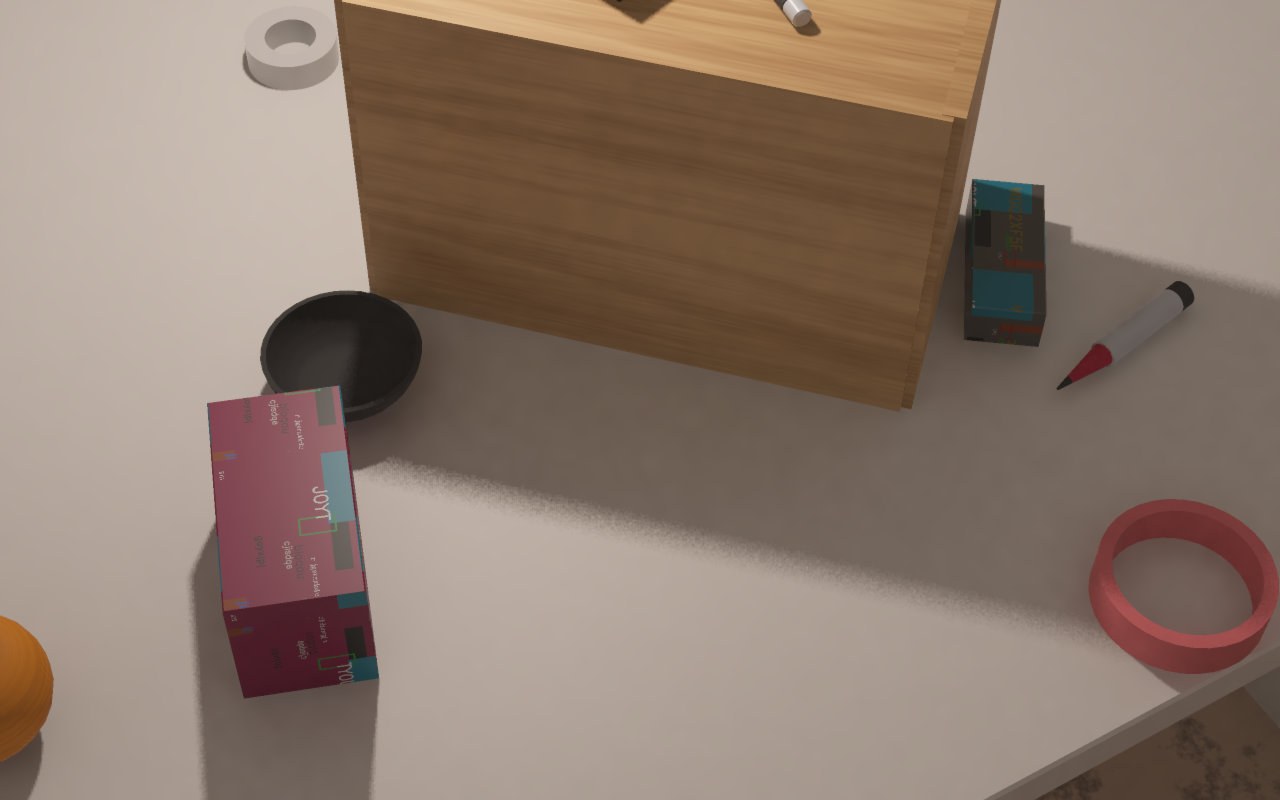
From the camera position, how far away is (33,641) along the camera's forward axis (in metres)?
0.98

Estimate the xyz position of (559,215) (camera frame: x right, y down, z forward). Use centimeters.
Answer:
(-4.2, -9.7, 109.3)

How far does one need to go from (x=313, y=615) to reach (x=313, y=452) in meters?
0.09

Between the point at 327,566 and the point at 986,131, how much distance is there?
533 mm

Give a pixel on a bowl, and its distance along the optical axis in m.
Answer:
(344, 350), 1.155 m

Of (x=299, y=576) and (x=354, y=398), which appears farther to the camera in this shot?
(x=354, y=398)

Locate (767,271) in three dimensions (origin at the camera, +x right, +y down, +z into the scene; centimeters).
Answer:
(6.7, -6.7, 108.3)

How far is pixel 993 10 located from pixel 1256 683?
3.808 feet

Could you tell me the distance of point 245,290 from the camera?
118.7 cm

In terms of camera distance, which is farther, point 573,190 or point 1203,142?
point 1203,142

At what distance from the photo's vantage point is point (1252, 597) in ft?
3.49

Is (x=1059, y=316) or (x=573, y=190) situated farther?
(x=1059, y=316)

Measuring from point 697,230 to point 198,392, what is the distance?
292 millimetres

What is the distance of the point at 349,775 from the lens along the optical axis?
99.2 cm

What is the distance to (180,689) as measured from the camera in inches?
40.16

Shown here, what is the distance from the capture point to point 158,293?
1.18m

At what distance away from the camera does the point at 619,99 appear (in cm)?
101.8

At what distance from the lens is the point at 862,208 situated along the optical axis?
40.53 inches
